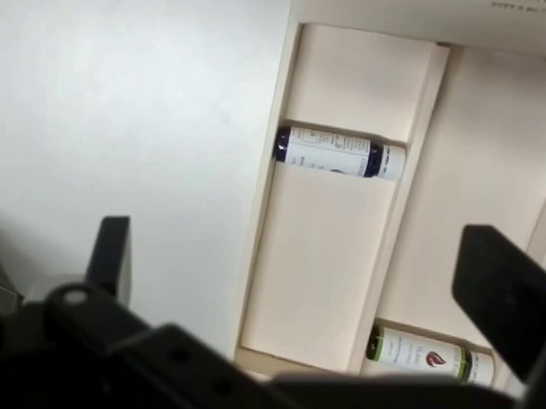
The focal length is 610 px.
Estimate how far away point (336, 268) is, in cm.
42.9
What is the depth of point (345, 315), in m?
0.436
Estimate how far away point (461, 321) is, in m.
0.414
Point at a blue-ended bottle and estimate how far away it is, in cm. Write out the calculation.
Pixel: (329, 151)
Edge pixels: (275, 142), (403, 165)
Apparent size = sqrt((403 - 275)^2 + (165 - 142)^2) = 130 px
Real size: about 8.1 cm
Distance from the camera = focal length * real size / apparent size = 610 * 8.1 / 130 = 38.0 cm
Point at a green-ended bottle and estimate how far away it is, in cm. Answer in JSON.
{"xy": [433, 356], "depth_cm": 40.7}
